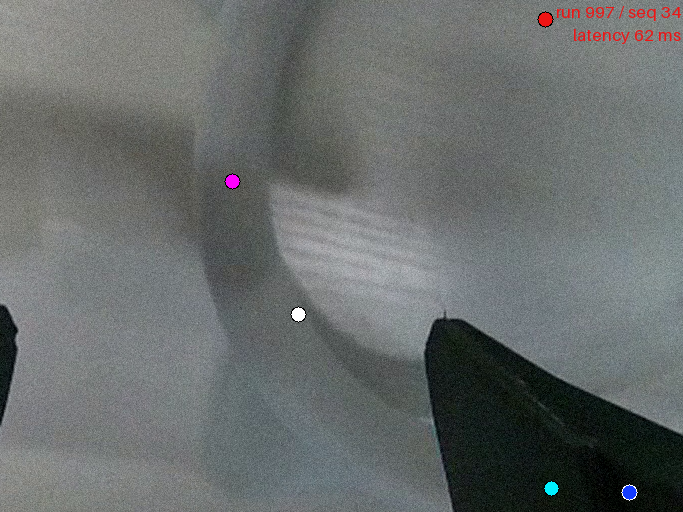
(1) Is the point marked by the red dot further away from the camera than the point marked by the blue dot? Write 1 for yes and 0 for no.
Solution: 1
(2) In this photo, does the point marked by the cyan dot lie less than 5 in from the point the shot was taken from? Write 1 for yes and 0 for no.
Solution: 1
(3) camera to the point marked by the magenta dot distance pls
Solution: 6.7 in
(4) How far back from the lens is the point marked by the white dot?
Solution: 7.5 in
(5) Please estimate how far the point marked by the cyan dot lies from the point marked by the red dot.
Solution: 4.5 in
